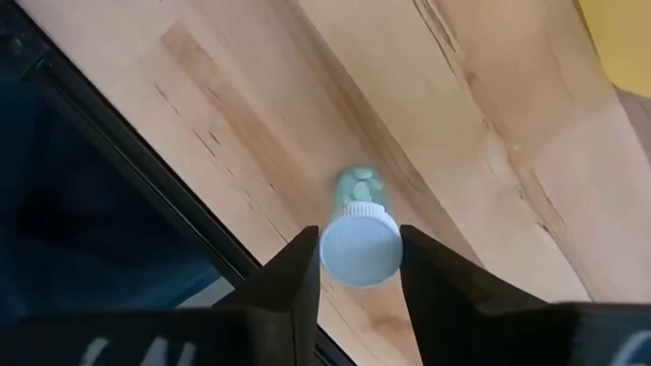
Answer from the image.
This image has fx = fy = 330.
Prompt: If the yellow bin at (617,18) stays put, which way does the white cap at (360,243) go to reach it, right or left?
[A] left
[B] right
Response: [B]

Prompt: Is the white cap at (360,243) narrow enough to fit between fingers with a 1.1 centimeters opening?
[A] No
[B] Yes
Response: [A]

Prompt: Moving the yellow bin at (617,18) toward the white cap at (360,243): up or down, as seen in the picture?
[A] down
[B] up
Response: [A]

